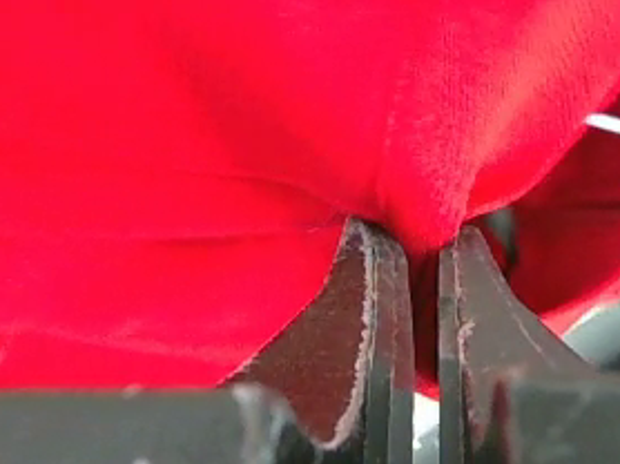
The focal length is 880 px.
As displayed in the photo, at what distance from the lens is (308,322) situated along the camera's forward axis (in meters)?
0.10

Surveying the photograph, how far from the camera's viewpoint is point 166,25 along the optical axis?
248mm

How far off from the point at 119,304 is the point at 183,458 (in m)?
0.26

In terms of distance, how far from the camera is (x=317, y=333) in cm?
9.3

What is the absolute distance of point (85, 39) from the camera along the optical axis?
10.23 inches

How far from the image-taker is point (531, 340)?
0.289 ft

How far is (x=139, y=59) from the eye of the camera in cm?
25.4

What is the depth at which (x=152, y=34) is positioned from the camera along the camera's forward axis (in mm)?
250

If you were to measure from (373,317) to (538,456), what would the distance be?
6.3cm

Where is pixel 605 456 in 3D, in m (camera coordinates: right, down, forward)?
(0.011, 0.008, 0.032)

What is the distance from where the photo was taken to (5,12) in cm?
26.7

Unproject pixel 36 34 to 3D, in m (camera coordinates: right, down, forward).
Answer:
(-0.079, -0.058, 0.265)

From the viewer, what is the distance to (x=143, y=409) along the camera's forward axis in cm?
3.6

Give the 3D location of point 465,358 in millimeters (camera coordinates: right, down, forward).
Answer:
(15, 12, 84)
